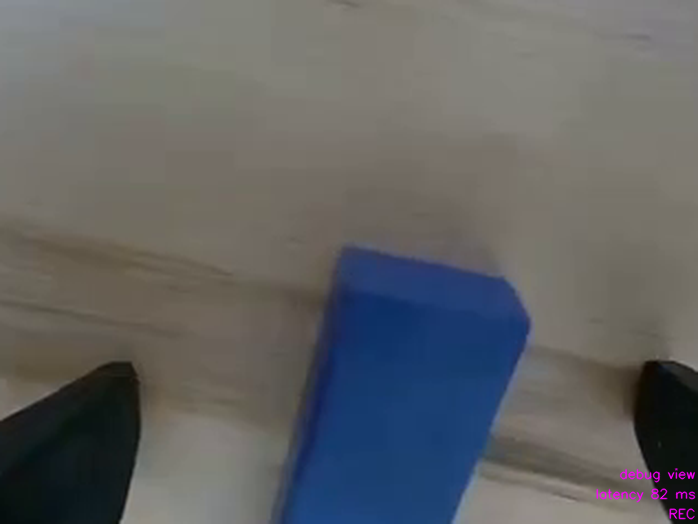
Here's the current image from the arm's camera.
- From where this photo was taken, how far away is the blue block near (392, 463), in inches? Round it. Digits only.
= 4
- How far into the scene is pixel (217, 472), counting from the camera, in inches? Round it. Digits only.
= 5
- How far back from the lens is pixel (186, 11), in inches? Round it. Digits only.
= 4
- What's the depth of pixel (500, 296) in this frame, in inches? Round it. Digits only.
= 4
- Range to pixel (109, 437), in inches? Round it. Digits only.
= 4
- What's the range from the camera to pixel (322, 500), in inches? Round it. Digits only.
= 4
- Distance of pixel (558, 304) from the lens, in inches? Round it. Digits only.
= 4
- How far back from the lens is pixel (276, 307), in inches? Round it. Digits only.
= 4
